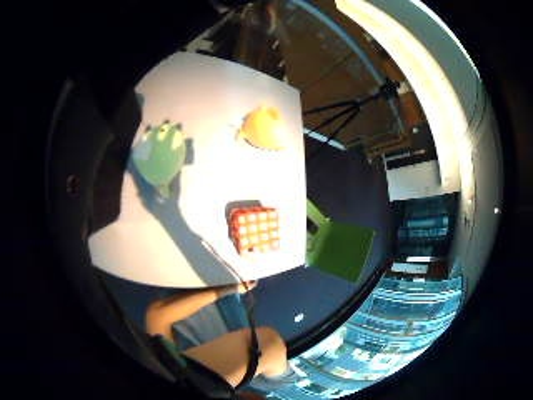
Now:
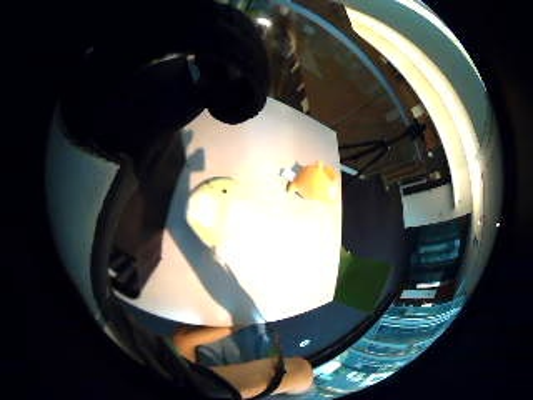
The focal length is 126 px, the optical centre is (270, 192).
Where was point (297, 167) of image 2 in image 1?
[245, 115]
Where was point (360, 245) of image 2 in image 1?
[341, 214]
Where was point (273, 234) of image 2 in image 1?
[222, 181]
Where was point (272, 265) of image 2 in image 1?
[222, 215]
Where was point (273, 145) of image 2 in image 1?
[223, 98]
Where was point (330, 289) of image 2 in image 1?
[301, 249]
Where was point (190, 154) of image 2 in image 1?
[145, 115]
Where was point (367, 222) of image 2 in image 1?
[348, 192]
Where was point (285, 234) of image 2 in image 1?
[235, 182]
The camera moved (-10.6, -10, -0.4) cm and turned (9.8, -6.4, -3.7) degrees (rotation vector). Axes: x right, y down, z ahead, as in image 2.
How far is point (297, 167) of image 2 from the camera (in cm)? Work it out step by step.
Match in image 1: (245, 115)
Lens distortion: too large to triangulate
Depth: about 42.8 cm
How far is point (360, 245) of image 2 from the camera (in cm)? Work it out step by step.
Match in image 1: (341, 214)
Lens distortion: too large to triangulate
Depth: about 160.1 cm
